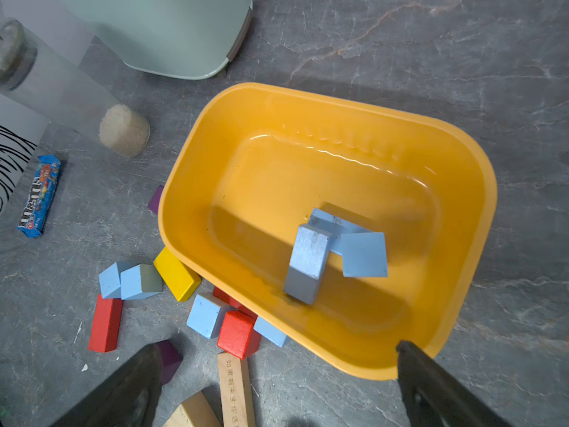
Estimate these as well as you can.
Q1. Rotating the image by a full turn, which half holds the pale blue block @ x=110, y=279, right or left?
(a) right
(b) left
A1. b

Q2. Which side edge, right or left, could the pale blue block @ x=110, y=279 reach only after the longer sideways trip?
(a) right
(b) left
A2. a

